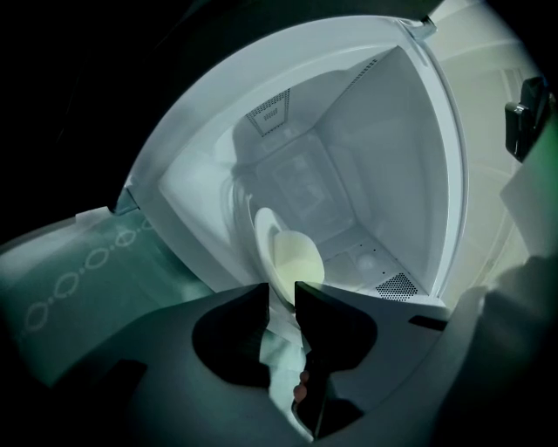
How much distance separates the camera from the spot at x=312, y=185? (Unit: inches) 12.9 inches.
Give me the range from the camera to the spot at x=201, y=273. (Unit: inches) 3.6 inches.
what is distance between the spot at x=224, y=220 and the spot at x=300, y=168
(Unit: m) 0.261 meters.
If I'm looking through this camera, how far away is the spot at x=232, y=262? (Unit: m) 0.094 meters.
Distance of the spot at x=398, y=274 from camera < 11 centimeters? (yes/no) No.
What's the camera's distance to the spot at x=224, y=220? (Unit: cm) 10.8 centimeters.
